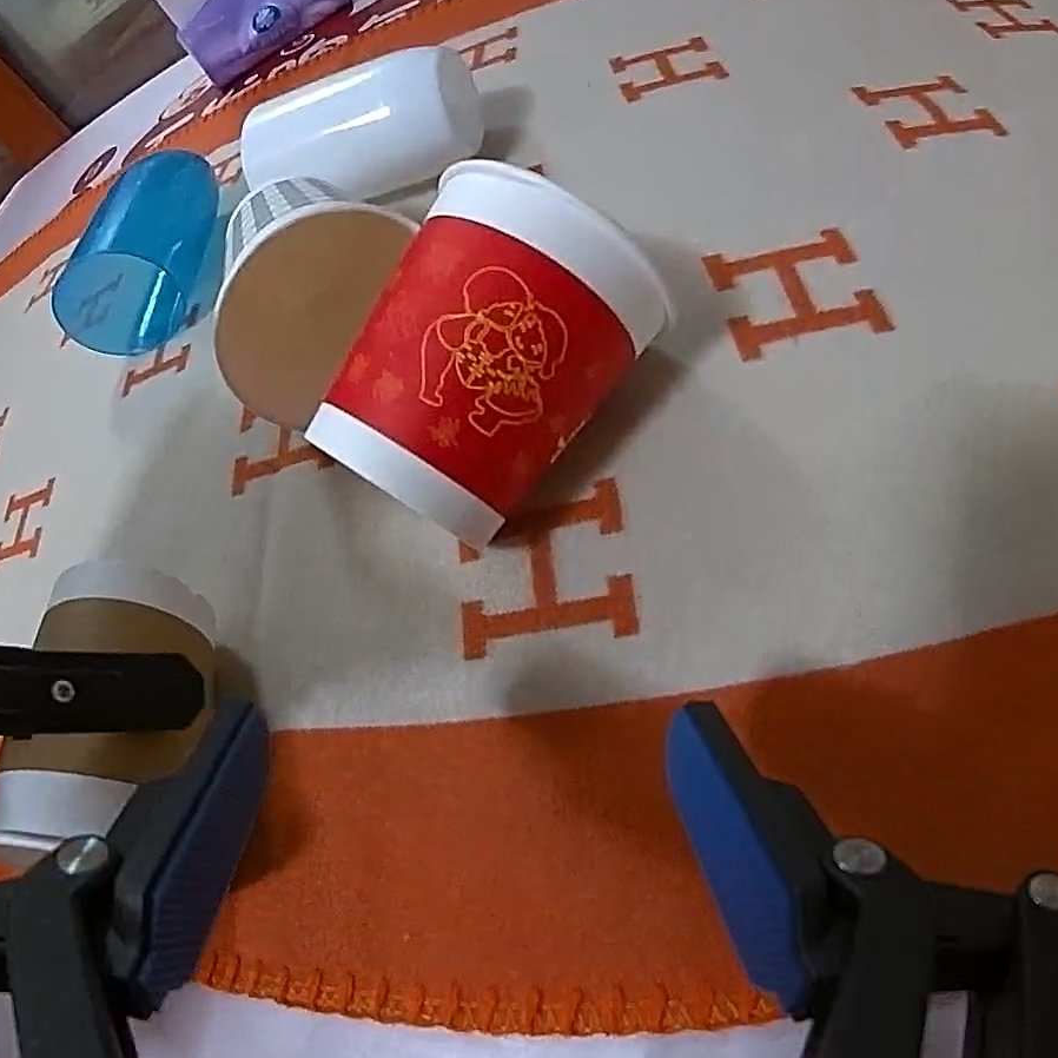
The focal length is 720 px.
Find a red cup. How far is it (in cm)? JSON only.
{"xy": [521, 303], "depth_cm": 14.9}
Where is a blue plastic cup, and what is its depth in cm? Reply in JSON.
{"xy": [127, 282], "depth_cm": 29.3}
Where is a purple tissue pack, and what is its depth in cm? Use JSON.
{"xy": [278, 0], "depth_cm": 44.3}
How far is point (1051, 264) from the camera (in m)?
0.149
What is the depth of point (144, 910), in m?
0.070
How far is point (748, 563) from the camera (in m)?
0.158
